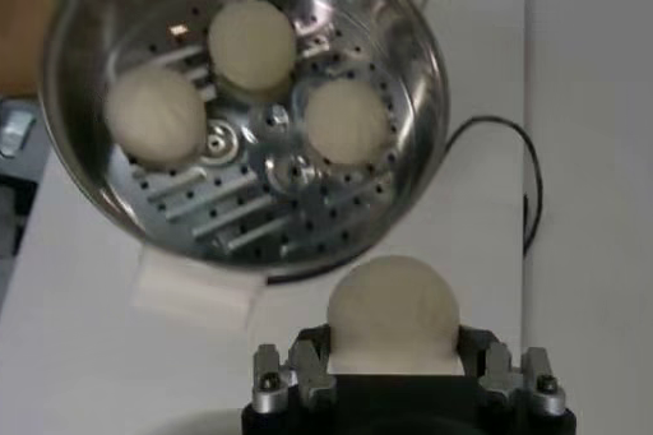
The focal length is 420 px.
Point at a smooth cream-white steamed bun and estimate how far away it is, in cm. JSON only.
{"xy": [153, 106], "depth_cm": 32.0}
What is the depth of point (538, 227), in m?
0.574
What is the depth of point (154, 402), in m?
0.445
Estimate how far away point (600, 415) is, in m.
0.528
